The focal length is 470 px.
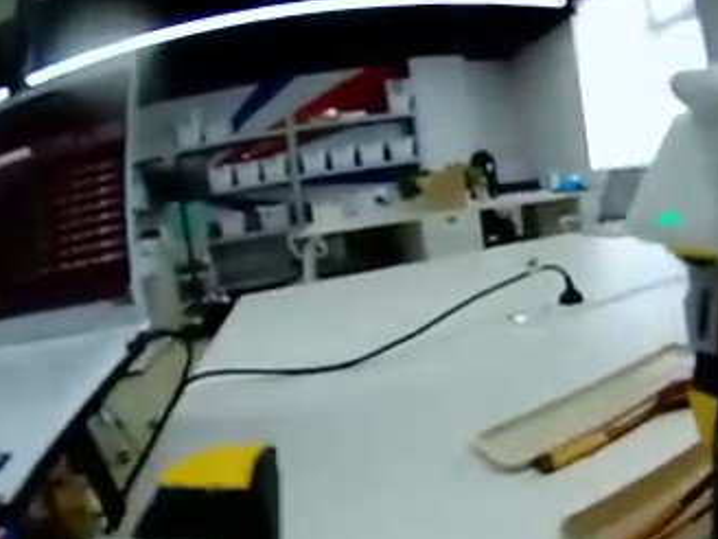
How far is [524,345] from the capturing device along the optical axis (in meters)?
0.491

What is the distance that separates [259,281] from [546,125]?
362.4 cm

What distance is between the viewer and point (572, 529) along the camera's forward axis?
0.190m

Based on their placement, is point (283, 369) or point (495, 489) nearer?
point (495, 489)

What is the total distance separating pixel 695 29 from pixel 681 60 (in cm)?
27.8

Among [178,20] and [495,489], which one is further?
[178,20]

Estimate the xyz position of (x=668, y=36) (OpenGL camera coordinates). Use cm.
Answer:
(223.0, 181.4, -255.3)

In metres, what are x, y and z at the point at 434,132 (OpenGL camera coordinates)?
(0.818, 1.557, -5.015)

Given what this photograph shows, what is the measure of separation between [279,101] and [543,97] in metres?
3.001

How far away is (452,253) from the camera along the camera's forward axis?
2.948 m

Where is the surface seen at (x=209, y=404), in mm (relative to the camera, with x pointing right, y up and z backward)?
(-179, -150, -491)

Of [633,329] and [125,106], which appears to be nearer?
[125,106]

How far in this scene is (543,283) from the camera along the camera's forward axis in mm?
733

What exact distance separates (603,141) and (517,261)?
3.553 metres

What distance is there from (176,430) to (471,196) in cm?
299.8

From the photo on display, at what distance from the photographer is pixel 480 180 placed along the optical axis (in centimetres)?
314.5

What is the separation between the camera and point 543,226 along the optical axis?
369.1 centimetres

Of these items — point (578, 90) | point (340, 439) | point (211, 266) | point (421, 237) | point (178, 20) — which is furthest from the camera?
point (211, 266)

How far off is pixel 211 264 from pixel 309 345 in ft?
14.541

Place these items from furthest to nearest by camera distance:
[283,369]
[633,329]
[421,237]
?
[421,237]
[283,369]
[633,329]

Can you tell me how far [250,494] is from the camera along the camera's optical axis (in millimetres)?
92

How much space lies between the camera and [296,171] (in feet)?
16.117

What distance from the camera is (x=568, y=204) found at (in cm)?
334.5
